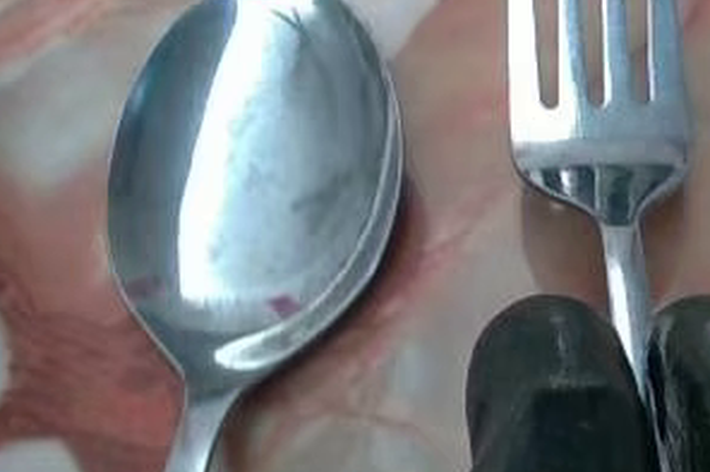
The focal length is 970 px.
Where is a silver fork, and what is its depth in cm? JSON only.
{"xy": [612, 156], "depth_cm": 12.8}
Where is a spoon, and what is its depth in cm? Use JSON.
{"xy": [255, 176], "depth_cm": 11.4}
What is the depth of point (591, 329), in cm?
10.5
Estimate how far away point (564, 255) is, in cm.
12.2
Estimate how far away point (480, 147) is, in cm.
13.2
